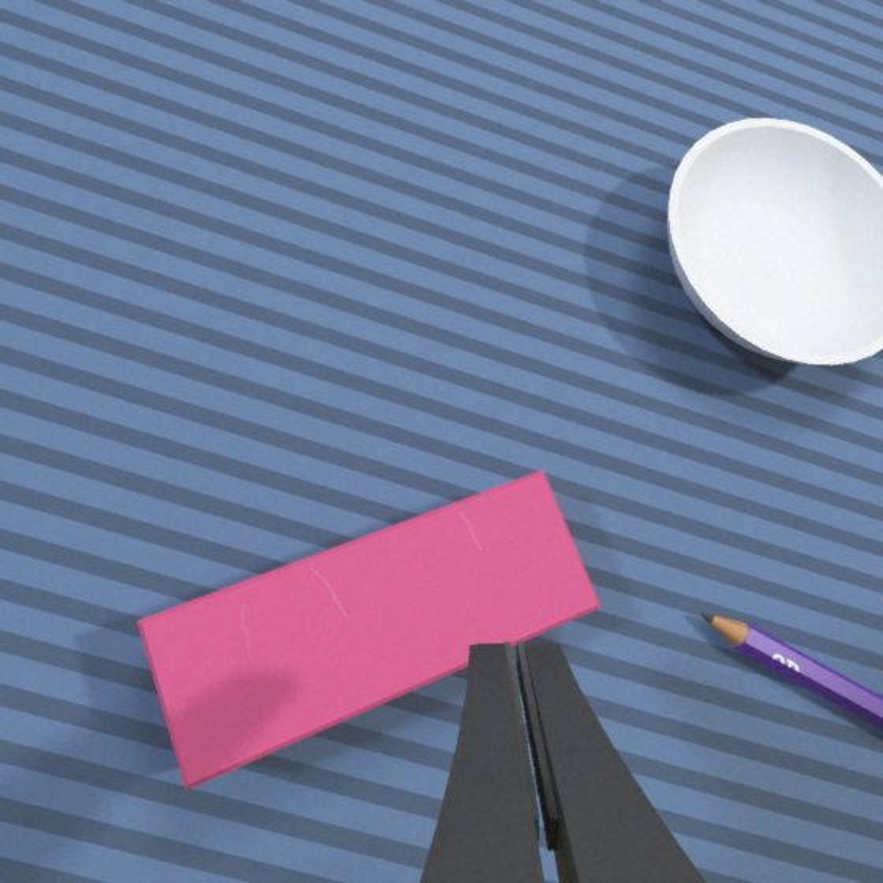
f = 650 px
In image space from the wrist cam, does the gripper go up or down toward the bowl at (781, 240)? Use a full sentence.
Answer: The gripper, to aim squarely at the bowl at (781, 240), must move in the image up.
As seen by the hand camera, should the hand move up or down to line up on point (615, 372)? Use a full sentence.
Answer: In the camera picture, the jaws need to travel toward point (615, 372) by going up.
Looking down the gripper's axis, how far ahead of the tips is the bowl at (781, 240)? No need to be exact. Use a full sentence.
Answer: Looking down the gripper's axis, the fingertips are behind the bowl at (781, 240) by 6 inches.
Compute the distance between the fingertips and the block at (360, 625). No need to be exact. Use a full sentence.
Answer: The distance separating the block at (360, 625) from the fingertips is 2 inches.
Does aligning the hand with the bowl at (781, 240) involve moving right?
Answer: Yes
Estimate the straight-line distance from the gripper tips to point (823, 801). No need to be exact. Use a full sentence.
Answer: The gap from the gripper tips to point (823, 801) is around 6 inches.
